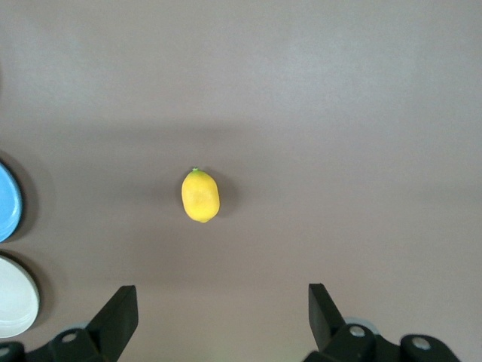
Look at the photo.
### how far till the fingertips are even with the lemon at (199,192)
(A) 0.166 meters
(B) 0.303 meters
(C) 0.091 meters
(B) 0.303 meters

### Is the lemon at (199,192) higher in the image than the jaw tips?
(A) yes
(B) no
(A) yes

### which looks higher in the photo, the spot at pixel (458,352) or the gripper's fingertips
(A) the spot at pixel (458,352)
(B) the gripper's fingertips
(B) the gripper's fingertips

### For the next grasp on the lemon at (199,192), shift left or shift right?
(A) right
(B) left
(B) left

